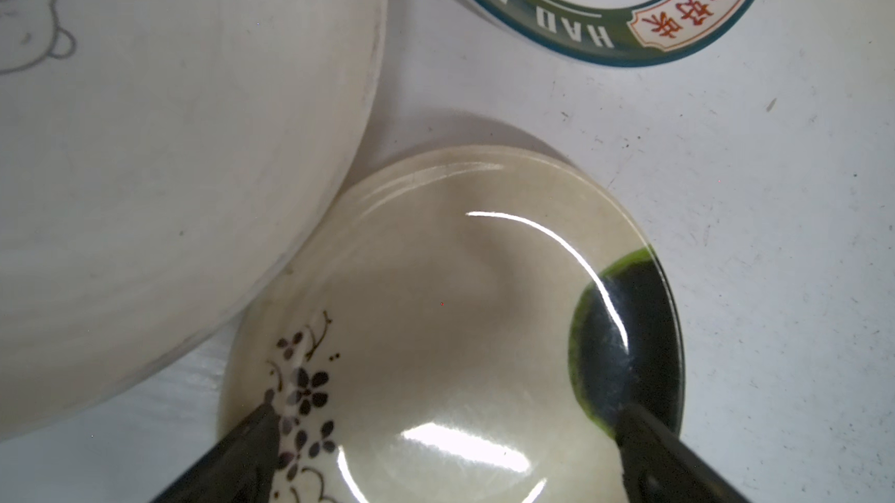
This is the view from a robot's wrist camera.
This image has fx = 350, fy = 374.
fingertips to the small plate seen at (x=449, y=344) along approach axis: 0.028 metres.
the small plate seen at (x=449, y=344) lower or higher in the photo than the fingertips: Higher.
